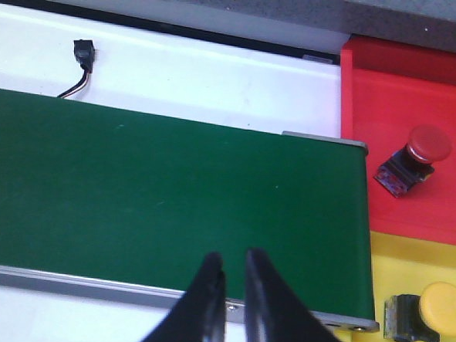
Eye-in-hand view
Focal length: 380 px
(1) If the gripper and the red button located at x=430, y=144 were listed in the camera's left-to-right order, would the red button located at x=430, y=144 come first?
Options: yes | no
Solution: no
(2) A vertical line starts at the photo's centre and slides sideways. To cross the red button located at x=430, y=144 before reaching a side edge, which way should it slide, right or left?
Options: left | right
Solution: right
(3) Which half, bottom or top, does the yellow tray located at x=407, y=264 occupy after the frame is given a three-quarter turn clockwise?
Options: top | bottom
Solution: top
